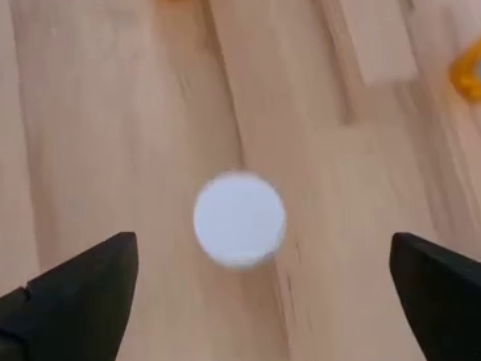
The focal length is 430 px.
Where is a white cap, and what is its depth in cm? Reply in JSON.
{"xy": [239, 210], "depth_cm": 20.7}
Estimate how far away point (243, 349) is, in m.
0.256
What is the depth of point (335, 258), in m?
0.270
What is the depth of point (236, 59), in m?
0.296
